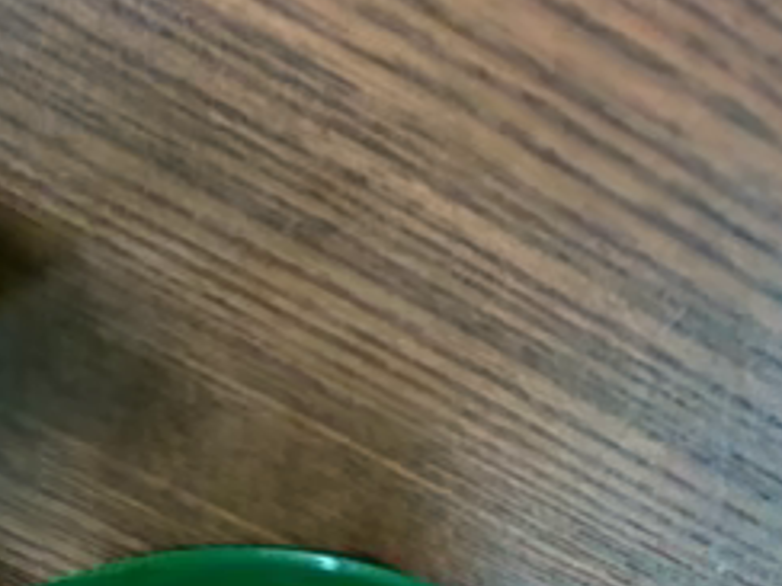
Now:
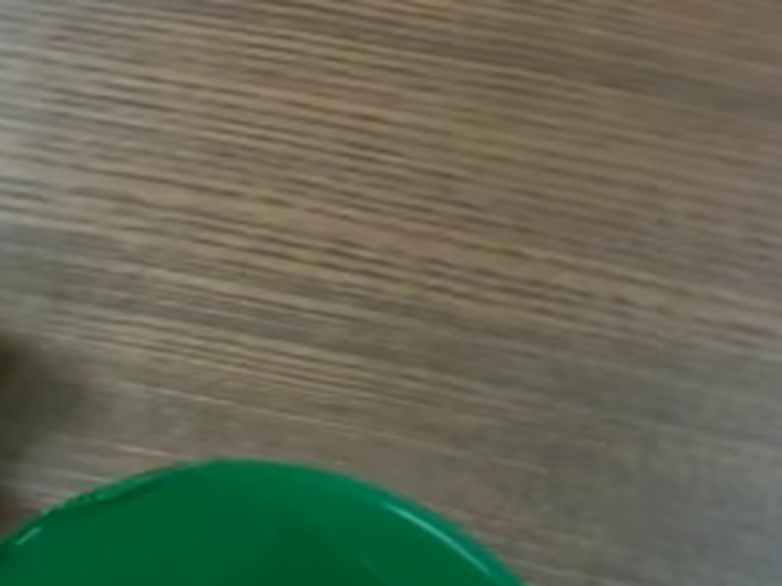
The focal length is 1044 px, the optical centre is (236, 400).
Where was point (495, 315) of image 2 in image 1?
out of view
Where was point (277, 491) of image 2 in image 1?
moved
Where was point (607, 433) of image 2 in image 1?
out of view
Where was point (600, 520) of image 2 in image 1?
out of view
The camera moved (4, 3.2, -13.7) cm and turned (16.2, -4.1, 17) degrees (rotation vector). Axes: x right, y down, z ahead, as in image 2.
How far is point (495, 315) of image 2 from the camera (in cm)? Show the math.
Match in image 1: out of view, so can't triangulate
Depth ~ 23.7 cm
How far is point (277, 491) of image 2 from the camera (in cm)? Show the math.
Match in image 1: it moved, so can't triangulate
Depth ~ 8.6 cm
